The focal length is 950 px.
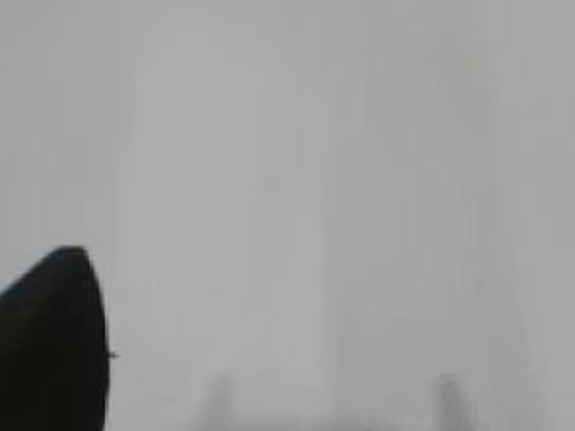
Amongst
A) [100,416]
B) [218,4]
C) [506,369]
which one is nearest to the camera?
[100,416]

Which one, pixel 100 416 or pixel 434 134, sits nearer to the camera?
pixel 100 416

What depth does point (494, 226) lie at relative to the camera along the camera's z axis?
1.086ft

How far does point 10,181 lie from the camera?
364mm

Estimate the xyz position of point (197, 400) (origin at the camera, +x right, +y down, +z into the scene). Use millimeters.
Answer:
(-28, 58, 314)

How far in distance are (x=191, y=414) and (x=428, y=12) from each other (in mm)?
184

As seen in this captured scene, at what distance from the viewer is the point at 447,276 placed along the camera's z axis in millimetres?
324

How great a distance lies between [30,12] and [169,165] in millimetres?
105

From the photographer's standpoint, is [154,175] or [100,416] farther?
[154,175]

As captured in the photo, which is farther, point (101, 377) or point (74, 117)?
point (74, 117)

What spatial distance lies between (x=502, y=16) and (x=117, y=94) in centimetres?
15.8

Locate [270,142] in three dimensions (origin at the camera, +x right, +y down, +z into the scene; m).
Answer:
(-0.006, -0.027, 0.359)

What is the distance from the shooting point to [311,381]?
0.312m

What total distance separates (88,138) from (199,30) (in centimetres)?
6.5

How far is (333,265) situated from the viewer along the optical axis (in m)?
0.331

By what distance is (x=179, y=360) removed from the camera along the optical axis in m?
0.321

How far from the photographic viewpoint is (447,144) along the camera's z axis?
35.0 centimetres

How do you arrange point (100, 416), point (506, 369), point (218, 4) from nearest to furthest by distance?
point (100, 416) → point (506, 369) → point (218, 4)

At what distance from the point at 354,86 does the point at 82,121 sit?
106 millimetres

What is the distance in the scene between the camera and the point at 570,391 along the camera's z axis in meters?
0.298

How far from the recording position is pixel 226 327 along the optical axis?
12.78 inches

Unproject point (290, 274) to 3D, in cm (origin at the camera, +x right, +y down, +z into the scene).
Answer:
(0.1, 2.0, 33.1)
